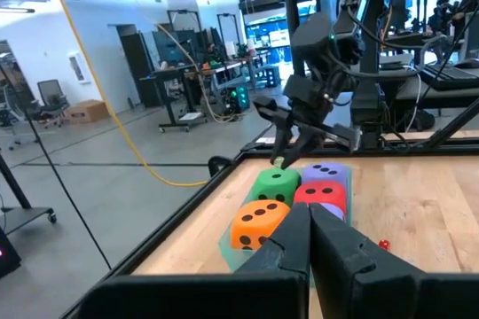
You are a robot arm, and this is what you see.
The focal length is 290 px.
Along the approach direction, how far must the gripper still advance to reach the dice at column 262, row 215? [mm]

273 mm

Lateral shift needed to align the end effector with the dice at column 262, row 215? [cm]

3.9 cm to the left

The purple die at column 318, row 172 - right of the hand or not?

Yes

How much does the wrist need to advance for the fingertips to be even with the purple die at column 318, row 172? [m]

0.394 m

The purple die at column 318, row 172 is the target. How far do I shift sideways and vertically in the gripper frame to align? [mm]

58 mm to the right and 141 mm down

